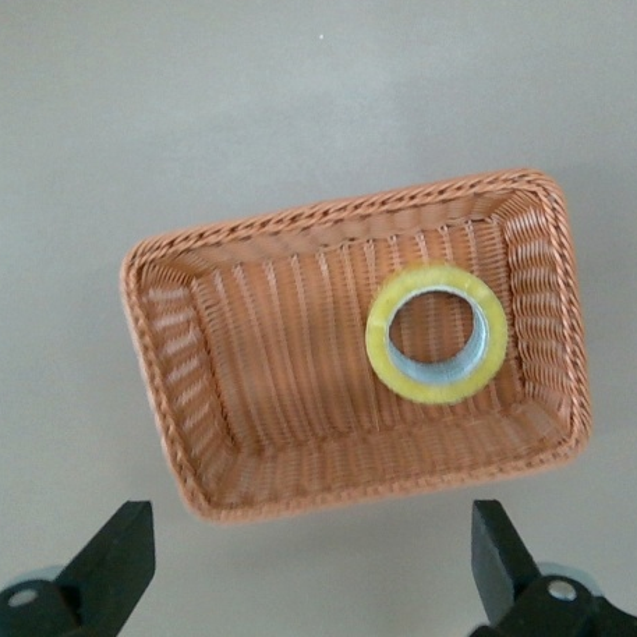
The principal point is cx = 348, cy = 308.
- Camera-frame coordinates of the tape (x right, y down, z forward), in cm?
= (7.9, 6.0, 44.0)
